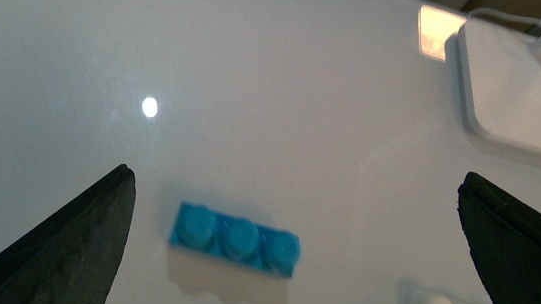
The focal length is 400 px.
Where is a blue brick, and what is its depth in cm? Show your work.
Location: (208, 232)
Endpoints: (175, 222), (298, 257)
Span in the image = √((298 − 175)² + (257 − 222)²) = 128 px
Real span ≈ 10.8 cm
Distance from the camera = focal length × real span ÷ span in the image = 400 × 10.8 ÷ 128 = 33.8 cm
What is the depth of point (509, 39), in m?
0.668
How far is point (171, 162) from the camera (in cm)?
41.5
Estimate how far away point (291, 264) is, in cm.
33.0
